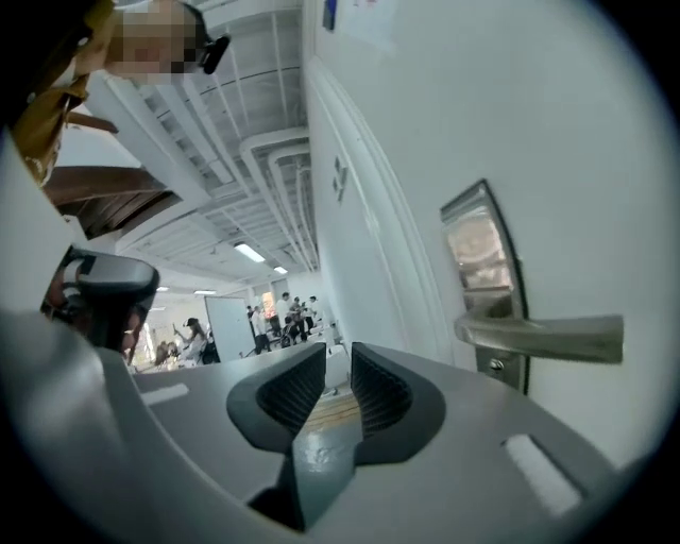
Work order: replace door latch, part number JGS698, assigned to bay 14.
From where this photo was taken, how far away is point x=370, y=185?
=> It's 32.1 cm away.
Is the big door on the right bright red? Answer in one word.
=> White
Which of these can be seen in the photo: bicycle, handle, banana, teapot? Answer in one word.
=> Handle
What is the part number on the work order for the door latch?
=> Part number JGS698
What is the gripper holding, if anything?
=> Nothing, it looks empty
